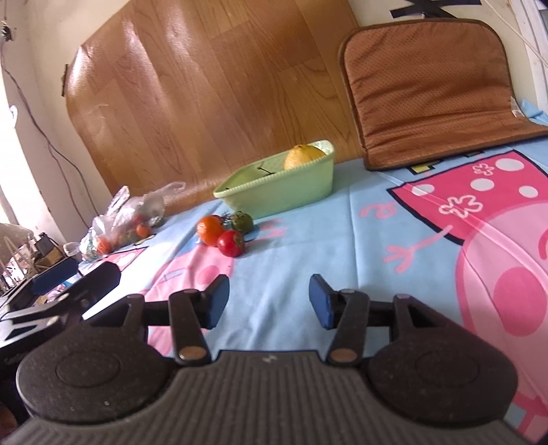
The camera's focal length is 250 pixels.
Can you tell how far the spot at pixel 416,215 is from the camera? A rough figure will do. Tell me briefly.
Close to 0.21 m.

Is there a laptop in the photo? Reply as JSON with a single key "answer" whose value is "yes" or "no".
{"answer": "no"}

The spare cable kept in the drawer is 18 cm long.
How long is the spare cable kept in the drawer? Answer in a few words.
18 cm

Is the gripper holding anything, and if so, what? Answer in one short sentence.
The gripper is not holding anything.

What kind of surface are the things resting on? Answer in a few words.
A blue and pink patterned cloth

